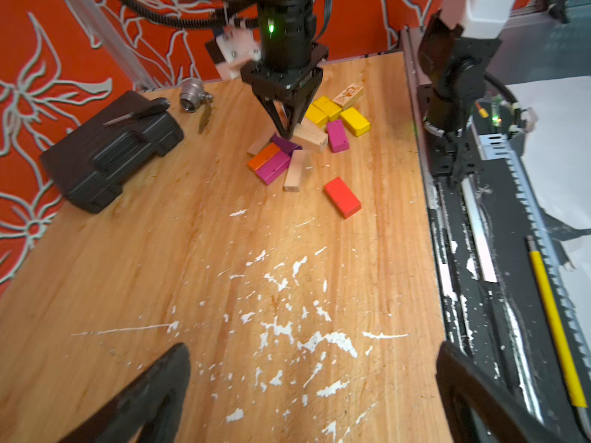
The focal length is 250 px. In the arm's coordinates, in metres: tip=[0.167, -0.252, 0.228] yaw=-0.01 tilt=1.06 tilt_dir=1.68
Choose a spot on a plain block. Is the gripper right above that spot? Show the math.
Plain block: pixel (336, 130)
Where the gripper would land: (356, 375)
Error right in the image ≈ 0.002 m
Error up in the image ≈ 0.352 m
Image right, in the arm's axes = (cos(yaw), sin(yaw)) = (cos(-0.01), sin(-0.01)) = (1.000, -0.010)
Image up, in the arm's axes = (-sin(yaw), cos(yaw)) = (0.010, 1.000)
Move = error right · image right + error up · image up = 0.002 · (1.000, -0.010) + 0.352 · (0.010, 1.000) = (0.006, 0.352) m
Target = tip + move = (0.167, -0.252) + (0.006, 0.352) = (0.173, 0.100) m
Length of the move = √(0.006² + 0.352²) = 0.352 m
Lined up (within 0.02 m)? 0.352 ≥ 0.02, so no
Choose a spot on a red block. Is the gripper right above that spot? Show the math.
Red block: pixel (348, 205)
Where the gripper would land: (356, 375)
Error right in the image ≈ 0.011 m (as if seen from straight overhead; perspective puts the point's pixel left of the landing spot)
Error up in the image ≈ 0.200 m
Image right, in the arm's axes = (cos(yaw), sin(yaw)) = (cos(-0.01), sin(-0.01)) = (1.000, -0.010)
Image up, in the arm's axes = (-sin(yaw), cos(yaw)) = (0.010, 1.000)
Move = error right · image right + error up · image up = 0.011 · (1.000, -0.010) + 0.200 · (0.010, 1.000) = (0.013, 0.200) m
Target = tip + move = (0.167, -0.252) + (0.013, 0.200) = (0.180, -0.052) m
Length of the move = √(0.013² + 0.200²) = 0.200 m
Lined up (within 0.02 m)? 0.200 ≥ 0.02, so no
